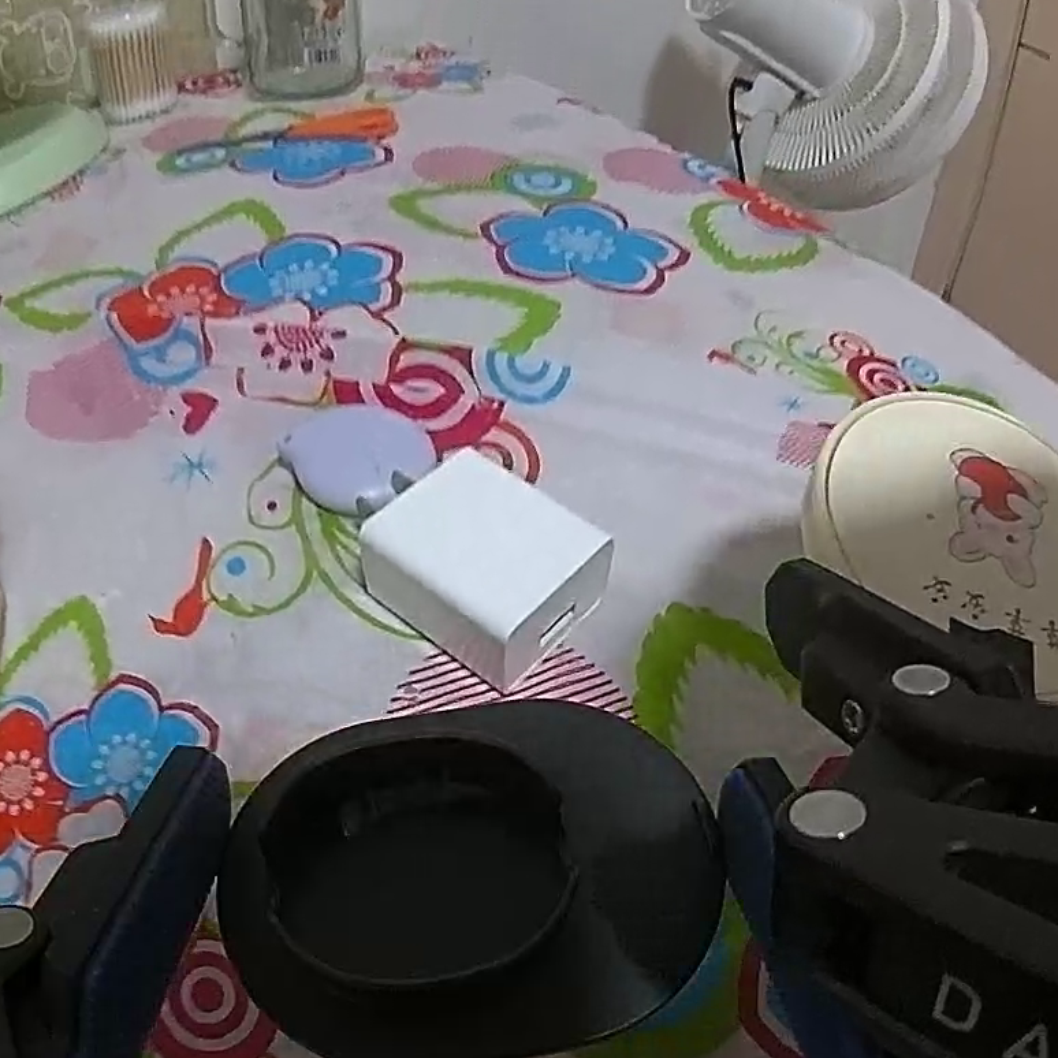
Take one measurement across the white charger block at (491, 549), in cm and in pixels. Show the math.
Actual span ≈ 4.3 cm
Endpoints: (427, 636), (537, 488)
Apparent span = sqrt((537 - 427)^2 + (636 - 488)^2) = 184 px
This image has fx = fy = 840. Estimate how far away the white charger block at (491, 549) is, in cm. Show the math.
Distance from the camera = focal length * actual span / apparent span = 840 * 4.3 / 184 = 19.6 cm
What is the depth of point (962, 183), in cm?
102.7
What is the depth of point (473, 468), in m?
0.203
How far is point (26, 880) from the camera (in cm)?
15.4
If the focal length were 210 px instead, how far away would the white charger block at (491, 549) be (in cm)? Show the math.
Distance from the camera = focal length * actual span / apparent span = 210 * 4.3 / 184 = 4.9 cm
